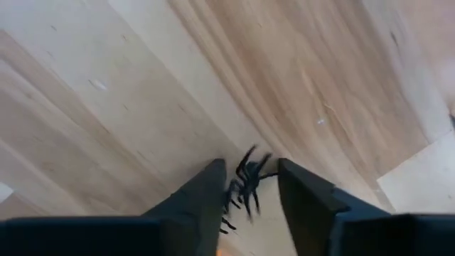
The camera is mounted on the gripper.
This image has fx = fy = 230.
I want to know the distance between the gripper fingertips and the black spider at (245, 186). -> about 10 mm
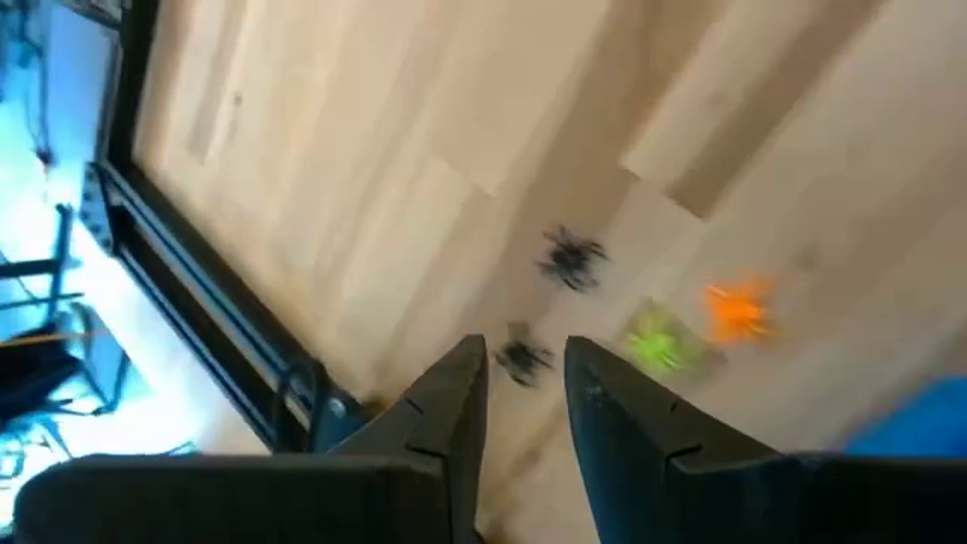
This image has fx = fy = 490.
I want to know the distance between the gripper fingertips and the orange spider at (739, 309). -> about 130 mm
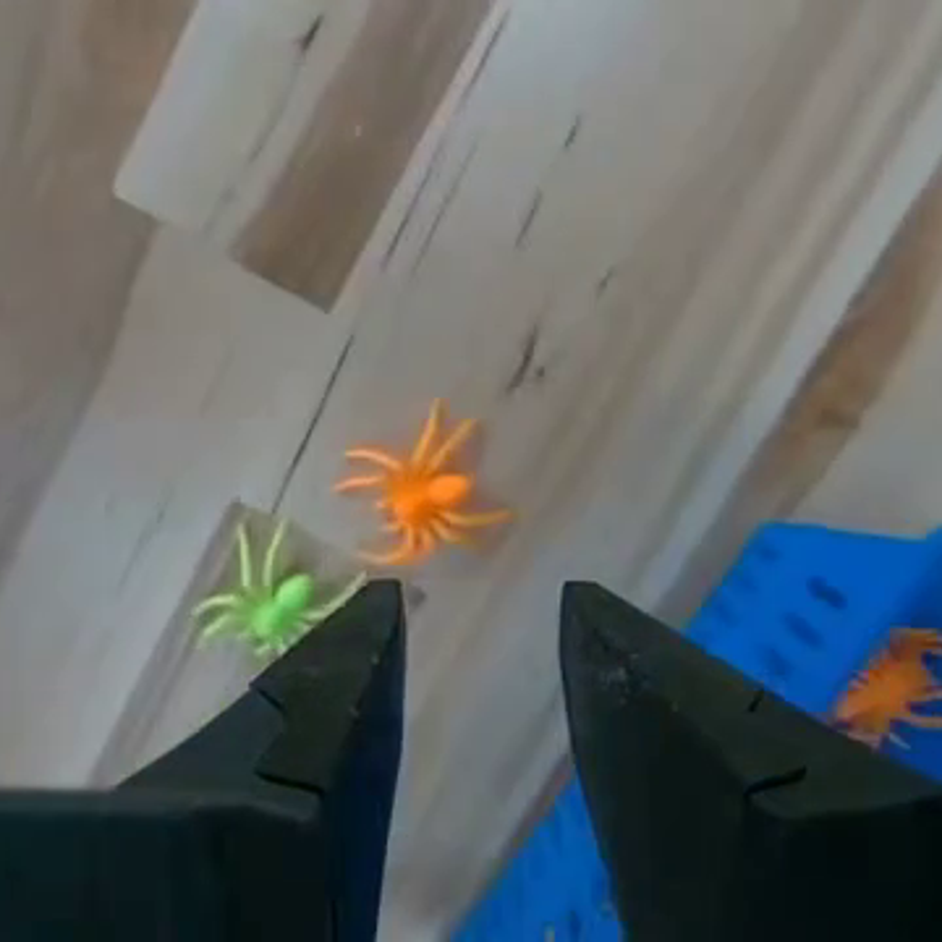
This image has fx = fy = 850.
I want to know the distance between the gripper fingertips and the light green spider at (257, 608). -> about 73 mm
